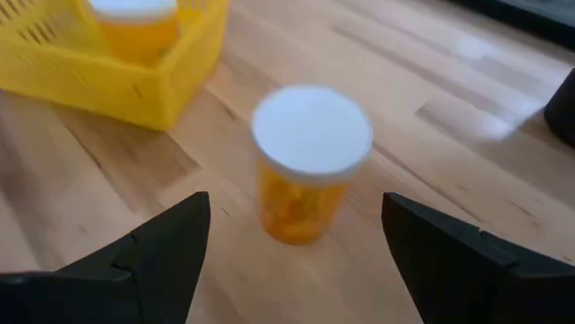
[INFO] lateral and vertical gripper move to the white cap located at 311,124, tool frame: Right 0.005 meters, then up 0.022 meters
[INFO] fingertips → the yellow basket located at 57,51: 0.139 meters
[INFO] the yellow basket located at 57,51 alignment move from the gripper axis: Left 0.115 meters, then up 0.047 meters
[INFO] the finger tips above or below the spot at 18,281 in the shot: Above
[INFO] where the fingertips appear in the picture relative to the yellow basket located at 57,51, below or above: Below
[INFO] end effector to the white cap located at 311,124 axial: 0.020 meters
